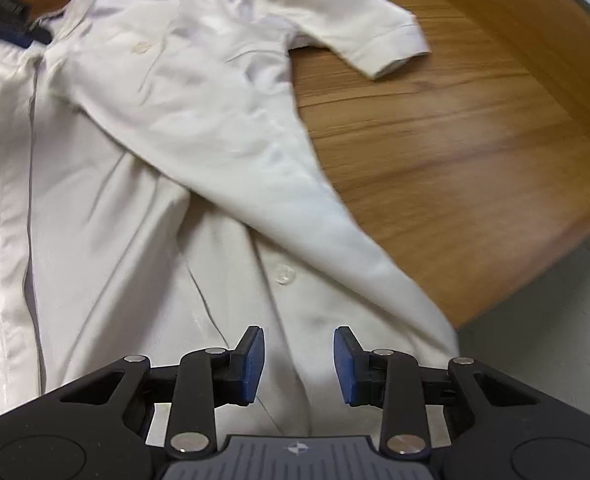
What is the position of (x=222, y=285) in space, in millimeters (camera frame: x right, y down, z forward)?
(-40, 25, 202)

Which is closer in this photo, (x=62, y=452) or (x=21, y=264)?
(x=62, y=452)

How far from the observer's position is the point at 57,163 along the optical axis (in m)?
0.233

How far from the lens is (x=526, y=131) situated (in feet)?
0.984

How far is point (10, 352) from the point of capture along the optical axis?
171 millimetres

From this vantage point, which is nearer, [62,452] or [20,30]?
[62,452]

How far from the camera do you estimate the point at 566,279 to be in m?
0.445

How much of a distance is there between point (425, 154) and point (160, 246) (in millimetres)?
203

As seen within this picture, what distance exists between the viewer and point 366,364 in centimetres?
9.4

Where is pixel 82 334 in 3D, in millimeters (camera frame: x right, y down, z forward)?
(-118, 51, 174)

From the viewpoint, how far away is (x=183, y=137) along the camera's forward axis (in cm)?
22.9

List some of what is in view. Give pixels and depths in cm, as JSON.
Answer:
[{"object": "button", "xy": [284, 272], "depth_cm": 20.5}, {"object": "shirt", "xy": [135, 152], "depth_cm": 23.0}]

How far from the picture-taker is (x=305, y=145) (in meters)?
0.248

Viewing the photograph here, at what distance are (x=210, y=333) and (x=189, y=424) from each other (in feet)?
0.433

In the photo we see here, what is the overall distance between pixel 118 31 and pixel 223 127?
191 mm

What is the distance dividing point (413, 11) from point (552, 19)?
7.06 inches

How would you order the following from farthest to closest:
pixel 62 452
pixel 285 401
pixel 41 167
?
pixel 41 167 → pixel 285 401 → pixel 62 452

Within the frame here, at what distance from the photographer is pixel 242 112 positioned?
0.791ft
